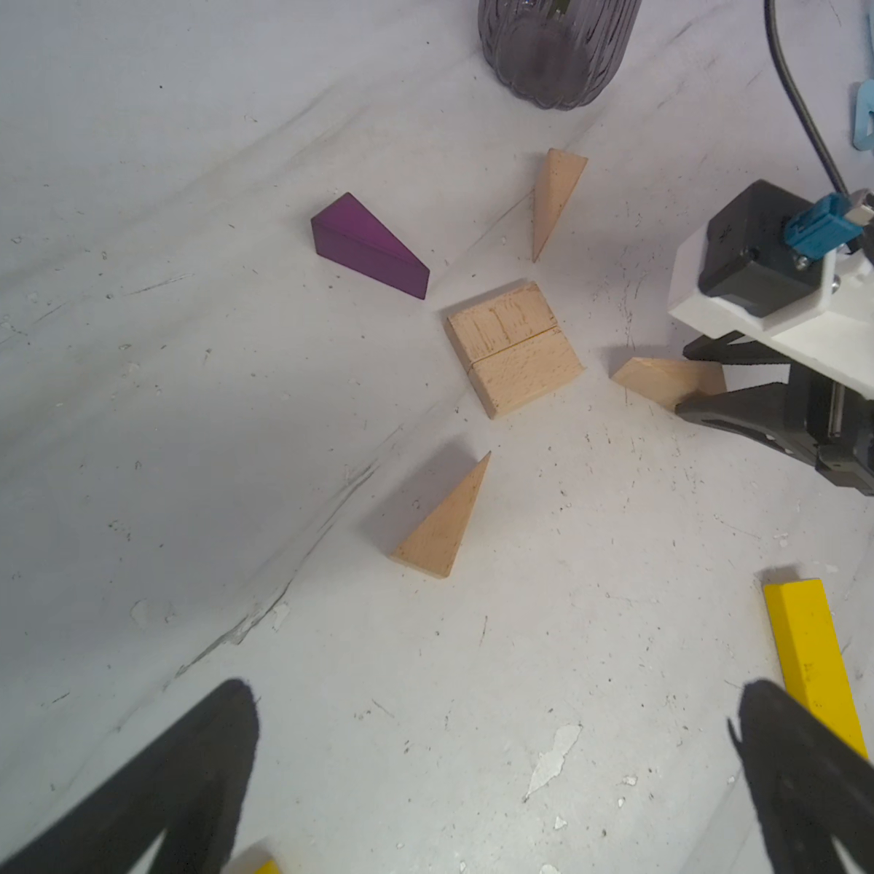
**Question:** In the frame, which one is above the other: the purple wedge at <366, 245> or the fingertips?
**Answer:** the purple wedge at <366, 245>

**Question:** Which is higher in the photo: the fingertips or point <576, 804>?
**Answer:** the fingertips

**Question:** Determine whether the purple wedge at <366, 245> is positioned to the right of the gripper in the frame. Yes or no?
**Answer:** no

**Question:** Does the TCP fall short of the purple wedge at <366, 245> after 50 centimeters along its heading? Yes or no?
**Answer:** no

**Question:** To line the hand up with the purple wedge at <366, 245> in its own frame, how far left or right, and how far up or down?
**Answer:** 7.0 centimeters left / 5.4 centimeters up

